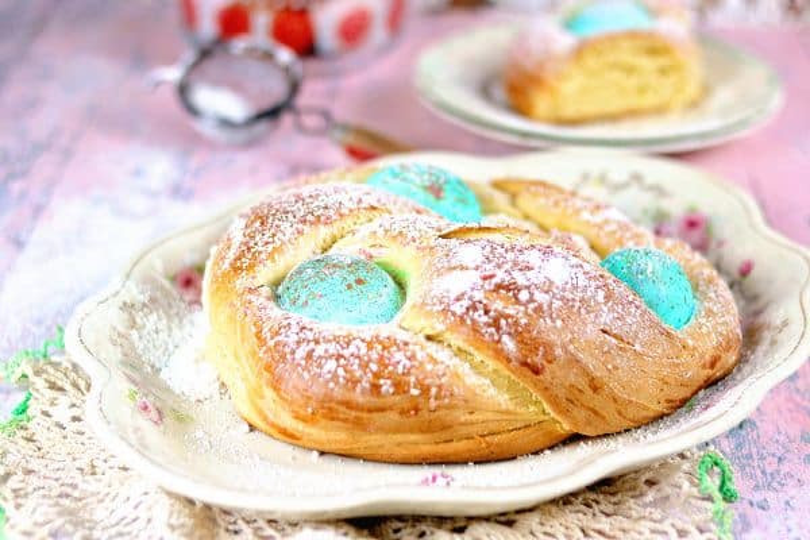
Operator: In this photo, does the braided easter bread near <451, 321> lie less than 1 meter from the point the shot was taken from?
Robot: yep
Operator: camera to the white ceramic dish near <490, 115> distance pls
[meters] A rough figure will do.
Robot: 0.91
Operator: How far away does point <334, 15> sit from the point where this was shot in meters? A rough figure will do.
Robot: 1.01
Operator: For my depth test, please say which of point <30, 154> and point <172, 346> is the farther object.
Robot: point <30, 154>
Operator: Measure the braided easter bread near <451, 321> to the white ceramic dish near <490, 115>, straight line. [meters] A rough figure will do.
Robot: 0.31
